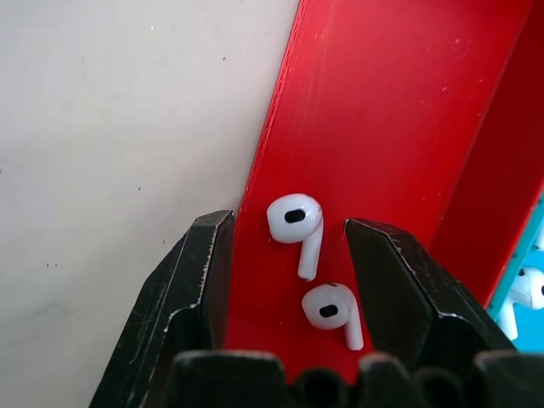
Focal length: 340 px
Q: Tell me the distance from the viewpoint to point [36, 162]. (in inches) No need to be exact.
A: 4 inches
Q: is point [188, 243] further away than 4 inches from cam
A: no
Q: How much is the distance from point [492, 296] to point [36, 162]? (in inches) No need to be exact.
A: 6 inches
